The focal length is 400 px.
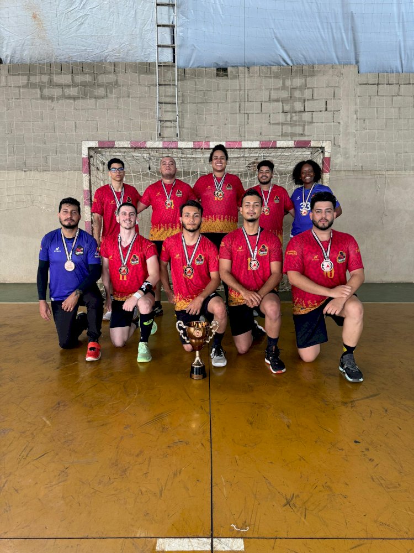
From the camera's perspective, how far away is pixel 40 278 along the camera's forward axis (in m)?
3.82

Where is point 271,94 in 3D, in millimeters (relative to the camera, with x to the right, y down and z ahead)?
(1127, -3178, 6930)

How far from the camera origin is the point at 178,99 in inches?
273

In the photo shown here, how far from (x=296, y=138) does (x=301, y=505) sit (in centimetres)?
640

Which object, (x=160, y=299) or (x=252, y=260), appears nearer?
(x=252, y=260)

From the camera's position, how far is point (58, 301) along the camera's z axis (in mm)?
3883

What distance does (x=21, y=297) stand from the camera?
20.1 ft

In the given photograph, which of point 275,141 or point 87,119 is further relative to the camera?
point 87,119

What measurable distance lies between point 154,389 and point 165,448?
2.55 feet

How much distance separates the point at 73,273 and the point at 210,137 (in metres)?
4.22

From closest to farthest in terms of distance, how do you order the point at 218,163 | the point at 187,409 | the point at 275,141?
1. the point at 187,409
2. the point at 218,163
3. the point at 275,141

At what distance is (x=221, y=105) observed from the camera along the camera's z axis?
6949mm

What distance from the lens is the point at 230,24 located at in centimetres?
669

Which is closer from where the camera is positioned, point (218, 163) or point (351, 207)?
point (218, 163)

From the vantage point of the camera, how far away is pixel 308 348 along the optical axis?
11.2ft

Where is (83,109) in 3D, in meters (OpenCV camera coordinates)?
(-2.19, -2.94, 6.98)

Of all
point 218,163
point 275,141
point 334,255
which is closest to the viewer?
point 334,255

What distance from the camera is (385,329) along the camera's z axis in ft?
14.4

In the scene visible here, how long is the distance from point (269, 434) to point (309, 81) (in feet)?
21.2

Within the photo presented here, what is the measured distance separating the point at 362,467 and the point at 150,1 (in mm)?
7385

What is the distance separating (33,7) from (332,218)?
6.60m

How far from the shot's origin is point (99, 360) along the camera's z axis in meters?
3.55

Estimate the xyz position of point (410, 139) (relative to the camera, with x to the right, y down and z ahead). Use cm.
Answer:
(360, -241, 698)
